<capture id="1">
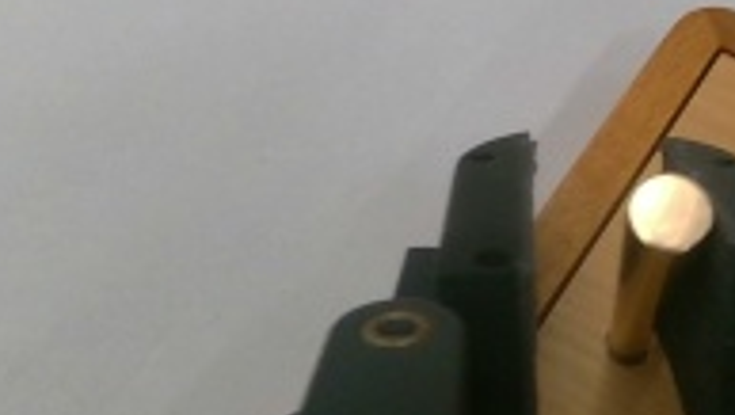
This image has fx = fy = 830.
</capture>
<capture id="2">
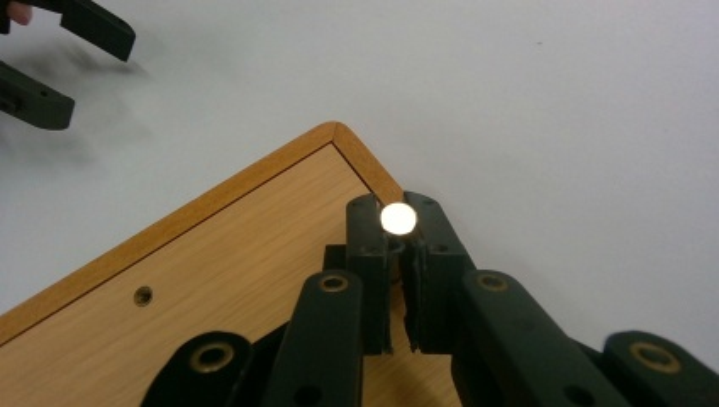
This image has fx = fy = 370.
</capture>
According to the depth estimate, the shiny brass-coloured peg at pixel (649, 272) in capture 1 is 8.6 centimeters from the camera.
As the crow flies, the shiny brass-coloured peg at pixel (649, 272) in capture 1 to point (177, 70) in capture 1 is 10.7 centimeters.
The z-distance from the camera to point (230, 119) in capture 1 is 15.8 centimeters.
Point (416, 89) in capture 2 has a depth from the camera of 22.4 centimeters.
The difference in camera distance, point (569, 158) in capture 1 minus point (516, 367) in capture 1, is 6.5 centimeters.
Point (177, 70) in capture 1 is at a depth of 16.5 centimeters.
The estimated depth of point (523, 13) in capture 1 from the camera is 16.0 centimeters.
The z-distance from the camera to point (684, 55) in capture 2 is 22.6 centimeters.
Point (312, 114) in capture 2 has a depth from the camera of 21.7 centimeters.
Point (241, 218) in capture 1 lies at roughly 14.8 centimeters from the camera.
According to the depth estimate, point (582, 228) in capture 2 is 16.3 centimeters from the camera.
